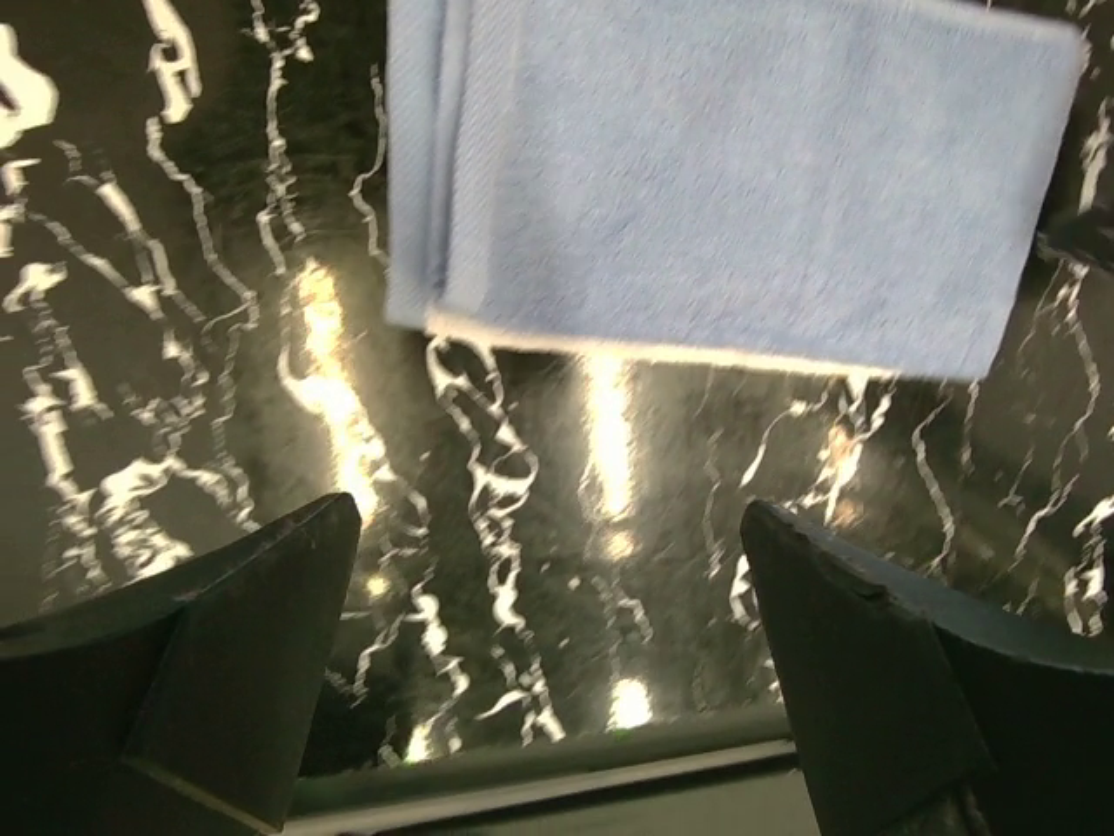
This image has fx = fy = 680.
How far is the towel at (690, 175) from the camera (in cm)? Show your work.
Physical size: about 24.4 cm
Edge pixels: (391, 160), (1043, 194)
Size in the image = sqrt((1043 - 391)^2 + (194 - 160)^2) = 653 px
Distance from the camera = focal length * physical size / size in the image = 680 * 24.4 / 653 = 25.4 cm
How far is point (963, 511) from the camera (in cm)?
31.0
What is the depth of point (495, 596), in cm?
29.2
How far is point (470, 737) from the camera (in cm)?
31.2
